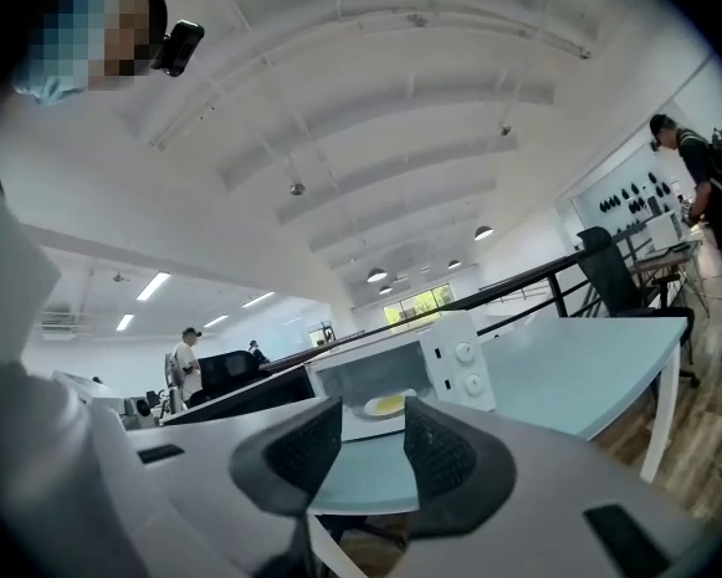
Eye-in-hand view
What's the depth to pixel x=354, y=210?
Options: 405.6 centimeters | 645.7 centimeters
405.6 centimeters
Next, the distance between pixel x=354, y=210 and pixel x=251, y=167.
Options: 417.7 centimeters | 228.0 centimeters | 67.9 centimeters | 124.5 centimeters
228.0 centimeters
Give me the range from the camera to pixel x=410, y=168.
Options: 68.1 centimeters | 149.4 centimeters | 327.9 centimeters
327.9 centimeters
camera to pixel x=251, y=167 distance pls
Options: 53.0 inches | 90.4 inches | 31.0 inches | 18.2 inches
90.4 inches
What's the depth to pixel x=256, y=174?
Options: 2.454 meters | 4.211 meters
2.454 meters
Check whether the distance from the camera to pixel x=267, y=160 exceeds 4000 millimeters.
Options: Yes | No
No
